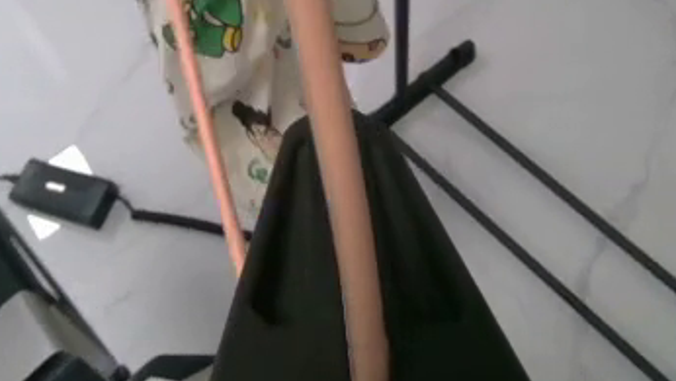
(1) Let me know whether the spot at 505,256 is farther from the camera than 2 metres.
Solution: No
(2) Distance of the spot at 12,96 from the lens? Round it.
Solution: 1.4 metres
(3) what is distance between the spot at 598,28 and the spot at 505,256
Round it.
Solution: 0.6 metres
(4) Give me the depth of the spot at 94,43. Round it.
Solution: 1.4 metres
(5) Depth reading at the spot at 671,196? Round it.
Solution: 1.2 metres
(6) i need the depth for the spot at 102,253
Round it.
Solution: 1.2 metres
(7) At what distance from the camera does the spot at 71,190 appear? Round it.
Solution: 1.2 metres
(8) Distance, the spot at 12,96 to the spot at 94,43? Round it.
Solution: 0.2 metres
